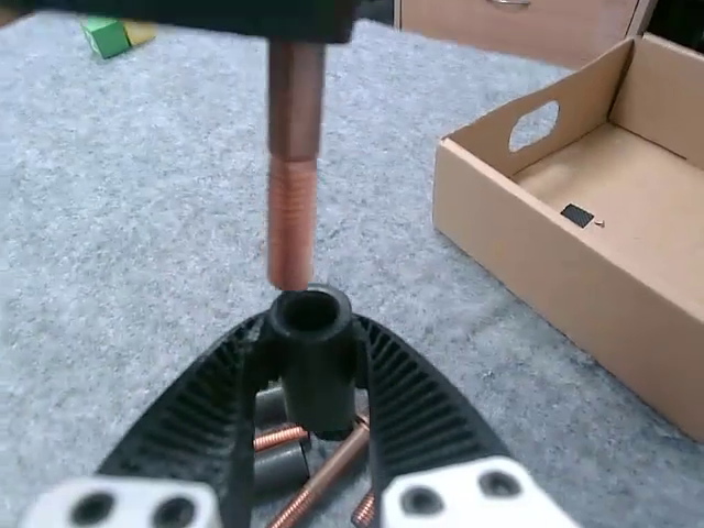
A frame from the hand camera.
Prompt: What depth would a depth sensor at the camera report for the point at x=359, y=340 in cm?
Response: Its depth is about 12.2 centimeters.

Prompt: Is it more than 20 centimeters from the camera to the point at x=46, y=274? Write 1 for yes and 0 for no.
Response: 1

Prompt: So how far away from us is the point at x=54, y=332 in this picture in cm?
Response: 31.2 centimeters or so.

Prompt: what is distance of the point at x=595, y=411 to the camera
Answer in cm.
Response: Roughly 23.6 centimeters.

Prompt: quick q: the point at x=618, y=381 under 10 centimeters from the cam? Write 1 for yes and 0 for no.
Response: 0

